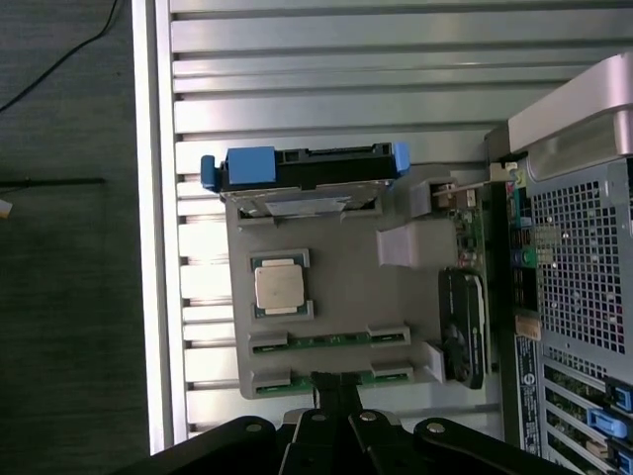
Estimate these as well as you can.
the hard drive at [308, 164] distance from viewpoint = 22.3 centimetres
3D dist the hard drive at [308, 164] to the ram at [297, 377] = 22.1 centimetres
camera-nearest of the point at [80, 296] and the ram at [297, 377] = The ram at [297, 377]
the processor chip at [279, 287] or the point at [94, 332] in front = The processor chip at [279, 287]
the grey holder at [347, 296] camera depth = 36.8 centimetres
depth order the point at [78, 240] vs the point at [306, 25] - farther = The point at [78, 240]
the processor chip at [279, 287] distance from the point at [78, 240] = 112.0 centimetres
